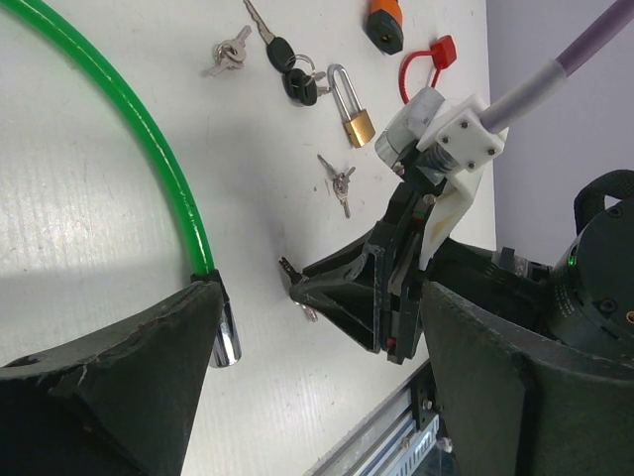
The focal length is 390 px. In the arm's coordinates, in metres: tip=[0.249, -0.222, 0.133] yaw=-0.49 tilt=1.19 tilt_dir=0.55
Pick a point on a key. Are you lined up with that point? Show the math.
Key: at (280, 54)
Spot straight below the gripper: (161, 278)
Offset right in the image ~ 0.080 m
Offset up in the image ~ 0.162 m
Image right, in the arm's axes = (cos(yaw), sin(yaw)) = (cos(-0.49), sin(-0.49)) = (0.882, -0.471)
Image up, in the arm's axes = (-sin(yaw), cos(yaw)) = (0.471, 0.882)
Move = offset right * image right + offset up * image up = 0.080 * (0.882, -0.471) + 0.162 * (0.471, 0.882) = (0.147, 0.105) m
New position = tip + move = (0.249, -0.222) + (0.147, 0.105) = (0.396, -0.117) m
Distance to move = sqrt(0.147**2 + 0.105**2) = 0.181 m
Lined up (within 0.02 m)? 0.181 >= 0.02, so no
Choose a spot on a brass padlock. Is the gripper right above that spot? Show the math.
Brass padlock: at (358, 124)
Spot straight below the gripper: (161, 278)
Offset right in the image ~ 0.175 m
Offset up in the image ~ 0.134 m
Image right, in the arm's axes = (cos(yaw), sin(yaw)) = (cos(-0.49), sin(-0.49)) = (0.882, -0.471)
Image up, in the arm's axes = (-sin(yaw), cos(yaw)) = (0.471, 0.882)
Move = offset right * image right + offset up * image up = 0.175 * (0.882, -0.471) + 0.134 * (0.471, 0.882) = (0.217, 0.036) m
New position = tip + move = (0.249, -0.222) + (0.217, 0.036) = (0.466, -0.186) m
Distance to move = sqrt(0.217**2 + 0.036**2) = 0.220 m
Lined up (within 0.02 m)? 0.220 >= 0.02, so no
